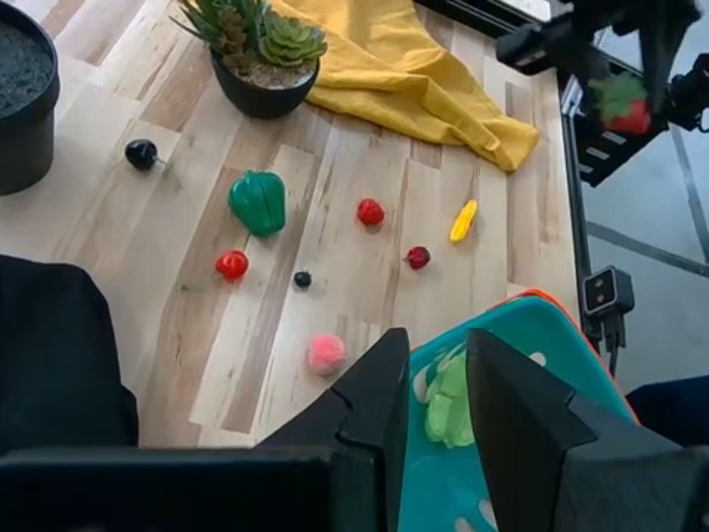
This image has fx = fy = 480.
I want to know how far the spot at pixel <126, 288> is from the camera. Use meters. 0.386 meters
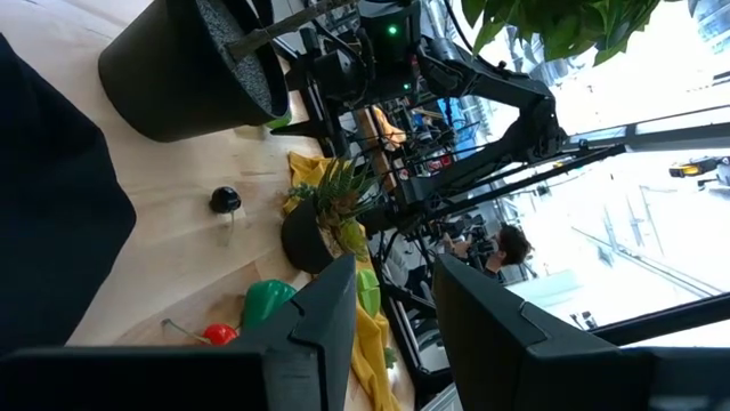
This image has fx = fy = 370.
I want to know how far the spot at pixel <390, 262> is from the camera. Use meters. 0.797 meters
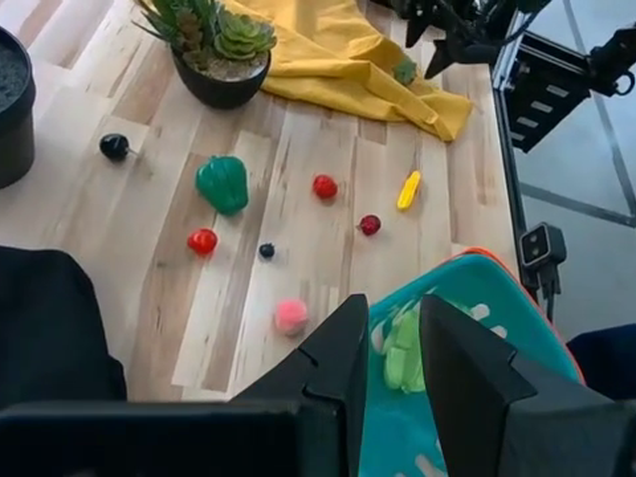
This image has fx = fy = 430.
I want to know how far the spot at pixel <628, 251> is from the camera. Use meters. 1.897 meters
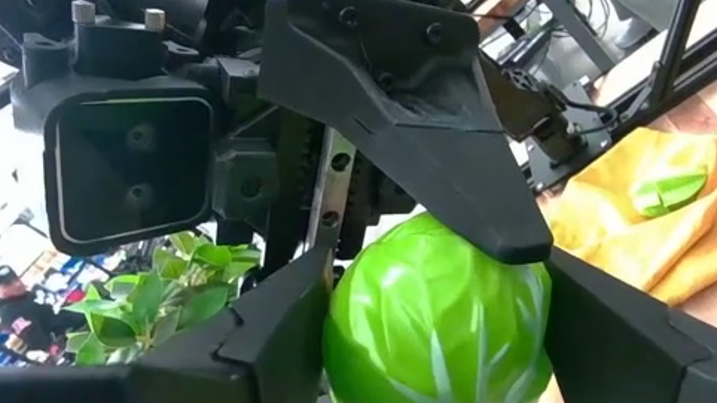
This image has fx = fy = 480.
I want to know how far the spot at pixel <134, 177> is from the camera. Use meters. 0.139 meters
